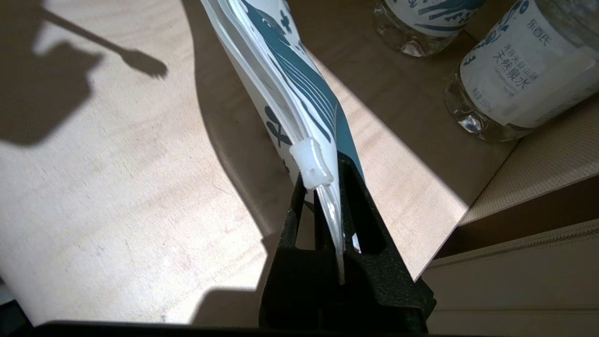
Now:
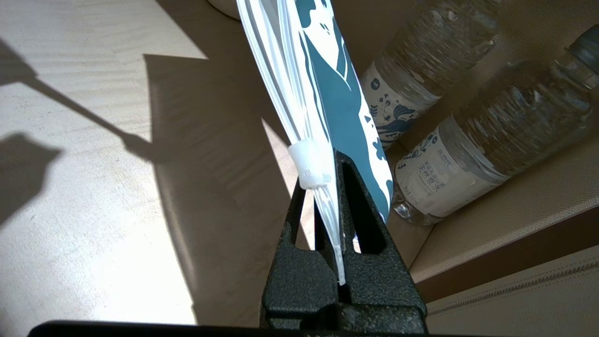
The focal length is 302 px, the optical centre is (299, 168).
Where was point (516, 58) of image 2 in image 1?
out of view
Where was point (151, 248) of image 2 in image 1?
[133, 181]
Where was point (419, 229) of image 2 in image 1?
[495, 147]
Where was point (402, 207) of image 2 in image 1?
[471, 119]
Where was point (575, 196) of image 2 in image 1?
out of view
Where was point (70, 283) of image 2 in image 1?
[43, 222]
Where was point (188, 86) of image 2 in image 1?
out of view
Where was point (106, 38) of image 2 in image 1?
out of view
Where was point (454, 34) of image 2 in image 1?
out of view
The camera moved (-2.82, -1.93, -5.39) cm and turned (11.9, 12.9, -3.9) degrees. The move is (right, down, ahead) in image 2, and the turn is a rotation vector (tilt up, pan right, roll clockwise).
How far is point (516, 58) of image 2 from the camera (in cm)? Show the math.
Match in image 1: out of view, so can't triangulate
Depth by eye ≈ 26.3 cm
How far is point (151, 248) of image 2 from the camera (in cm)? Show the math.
Match in image 1: (133, 181)
Lens distortion: small
Corrected for the turn = (133, 181) rotated by (-11.9, -12.9, 3.9) degrees = (19, 237)
Parallax in x = 19 − 151 = -132 px
Pixels from centre = 19 − 299 = -280 px
Depth = (focal length × move right − pixels from centre × move ahead) ÷ parallax = (302 × (-2.82) − (-280) × (-5.39)) ÷ (-132) = (-851.64 − 1509.2) ÷ (-132) = -2360.84 ÷ (-132) = 17.9 cm
